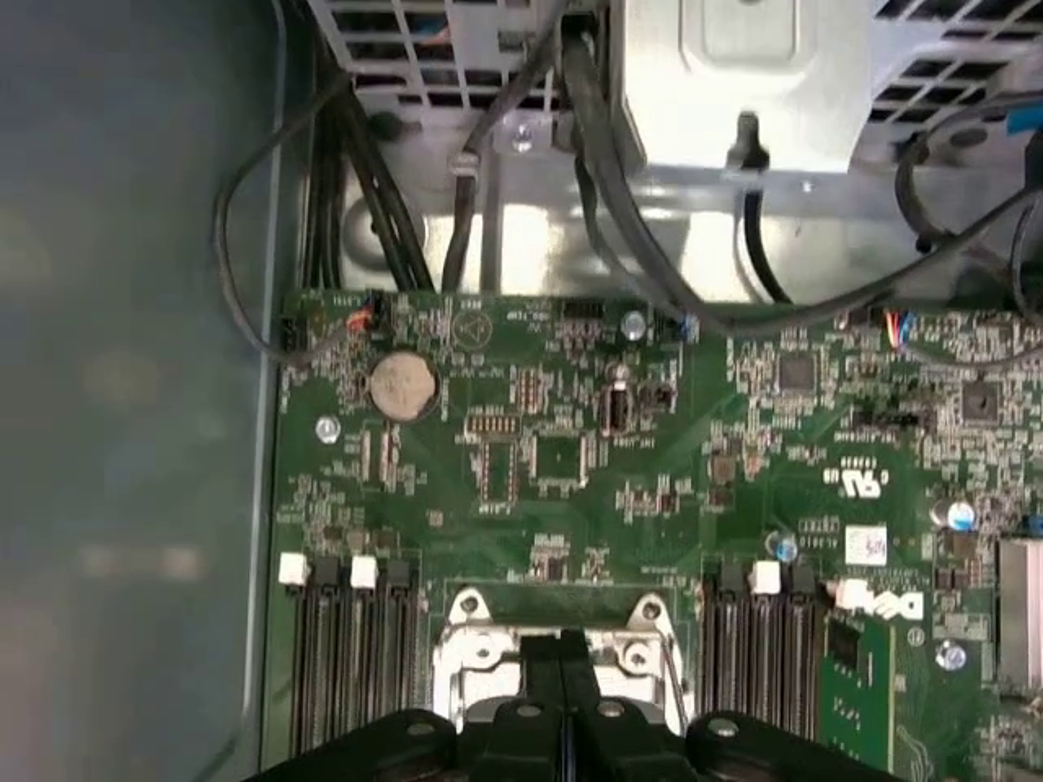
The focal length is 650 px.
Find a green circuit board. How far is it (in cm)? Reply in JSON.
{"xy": [571, 456], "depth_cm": 20.1}
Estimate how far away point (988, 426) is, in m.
0.201
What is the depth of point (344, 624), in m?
0.196
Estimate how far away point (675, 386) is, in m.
0.202
